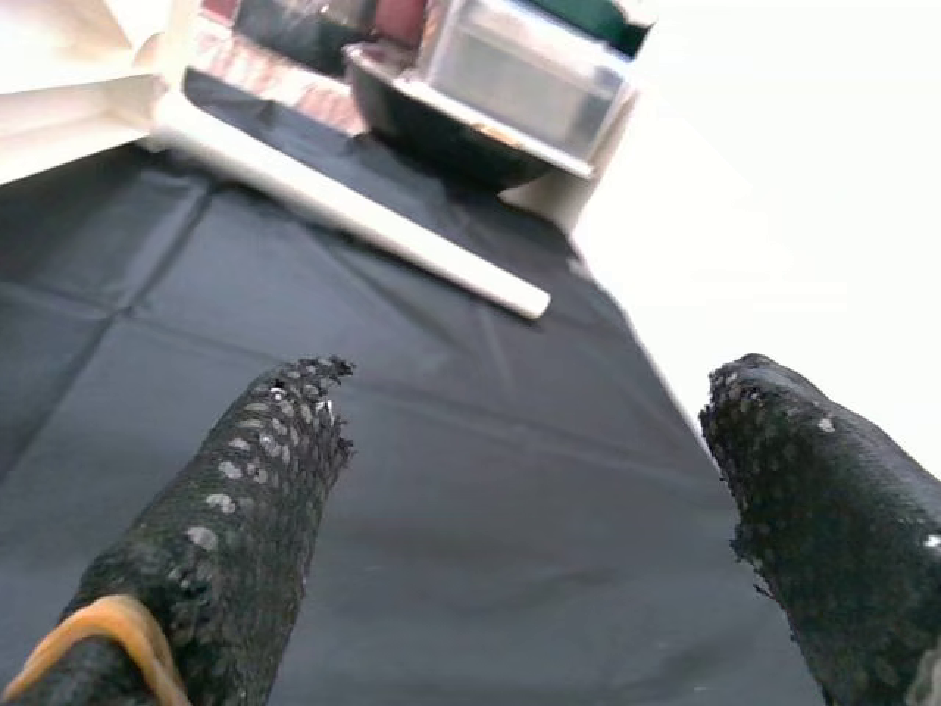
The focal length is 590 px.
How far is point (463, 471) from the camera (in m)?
0.330
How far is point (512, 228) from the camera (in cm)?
76.9
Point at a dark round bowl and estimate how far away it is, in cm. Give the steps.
Position in the image: (462, 147)
Edges: (346, 62), (512, 187)
Apparent size = √((512 − 346)² + (187 − 62)²) = 208 px
Physical size ≈ 29.6 cm
Depth = focal length × physical size / apparent size = 590 × 29.6 / 208 = 84.0 cm
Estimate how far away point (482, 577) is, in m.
0.271
